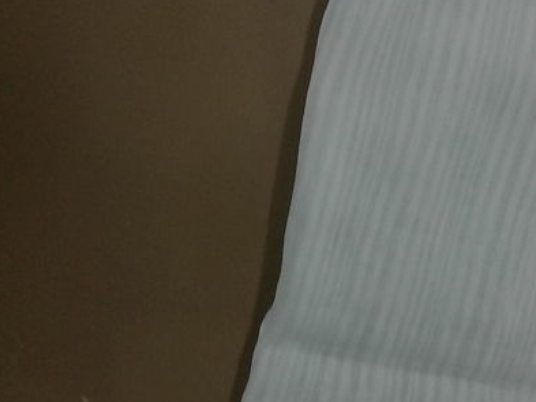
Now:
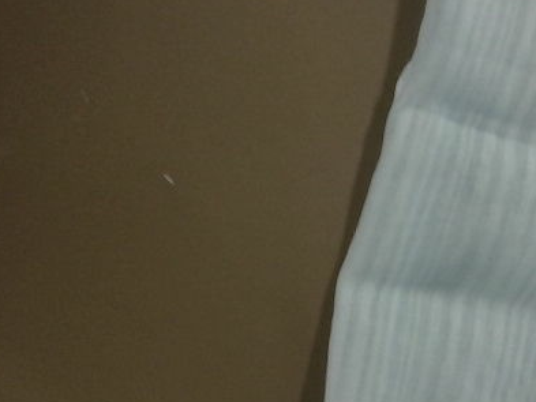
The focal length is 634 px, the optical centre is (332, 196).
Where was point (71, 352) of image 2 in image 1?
out of view
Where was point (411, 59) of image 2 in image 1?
[270, 309]
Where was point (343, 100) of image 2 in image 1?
[220, 339]
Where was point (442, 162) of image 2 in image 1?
[295, 384]
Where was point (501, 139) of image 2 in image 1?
[340, 361]
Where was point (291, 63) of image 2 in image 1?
[180, 313]
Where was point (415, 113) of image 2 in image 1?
[273, 349]
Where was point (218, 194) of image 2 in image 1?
out of view
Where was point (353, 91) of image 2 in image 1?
[228, 332]
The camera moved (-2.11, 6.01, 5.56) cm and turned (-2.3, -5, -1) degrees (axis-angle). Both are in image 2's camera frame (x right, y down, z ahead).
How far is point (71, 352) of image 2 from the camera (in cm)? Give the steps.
In image 1: out of view, so can't triangulate
Estimated depth ~ 14.9 cm
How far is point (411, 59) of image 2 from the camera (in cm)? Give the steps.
In image 1: (270, 309)
Lens distortion: small
With the camera's turn undone = (270, 309) rotated by (2.3, 5, 1) degrees = (324, 282)
Shift in y = 282 - 59 = 223 px
Pixels from centre = 282 - 196 = 86 px
Depth = (focal length * move down - pixels from centre * move ahead) / shift = (634 * 6.01 - 86 * 5.56) / 223 = (3810.34 - 478.16) / 223 = 3332.18 / 223 = 14.9 cm
